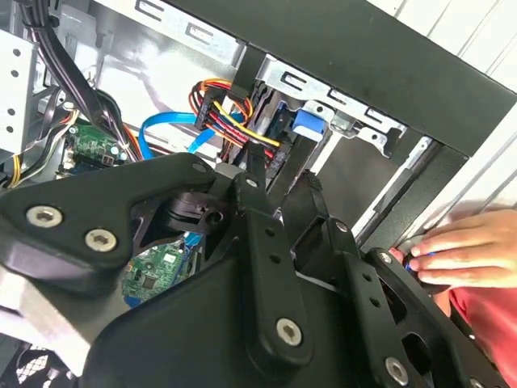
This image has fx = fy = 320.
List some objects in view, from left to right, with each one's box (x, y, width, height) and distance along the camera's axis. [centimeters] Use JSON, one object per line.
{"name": "silver metal bracket", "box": [0, 30, 37, 124], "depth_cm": 14.6}
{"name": "black cable bundle", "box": [18, 0, 122, 161], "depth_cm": 21.2}
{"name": "black cable bundle", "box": [20, 124, 45, 55], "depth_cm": 30.7}
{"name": "black cable bundle", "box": [36, 87, 25, 54], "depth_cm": 23.4}
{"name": "green circuit board", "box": [71, 124, 51, 43], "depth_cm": 32.1}
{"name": "silver metal bracket", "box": [96, 0, 150, 67], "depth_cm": 13.5}
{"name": "green circuit board", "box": [122, 240, 65, 62], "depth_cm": 41.8}
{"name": "multicolored power cable", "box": [189, 78, 91, 80], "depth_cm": 17.5}
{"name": "silver metal bracket", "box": [257, 55, 149, 78], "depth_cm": 15.1}
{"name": "blue plastic latch", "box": [292, 110, 34, 32], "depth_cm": 17.3}

